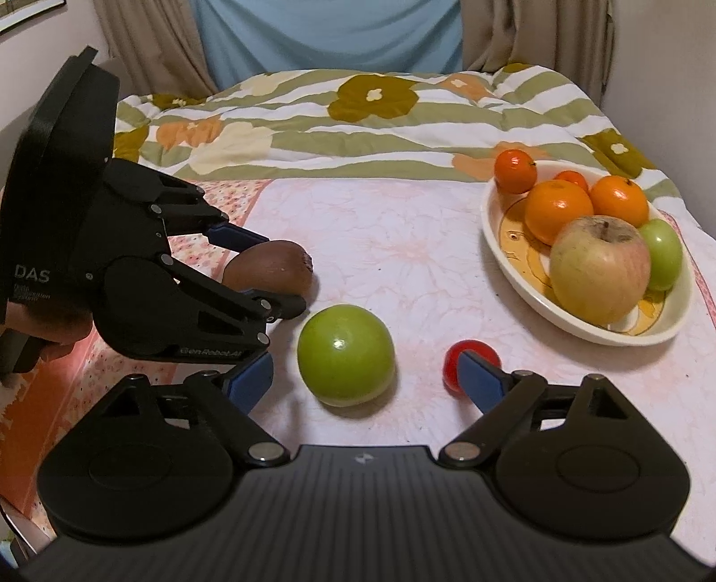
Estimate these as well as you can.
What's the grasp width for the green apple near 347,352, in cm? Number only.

4.9

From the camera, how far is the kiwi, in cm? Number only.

21.5

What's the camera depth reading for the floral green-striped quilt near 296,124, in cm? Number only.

81.8

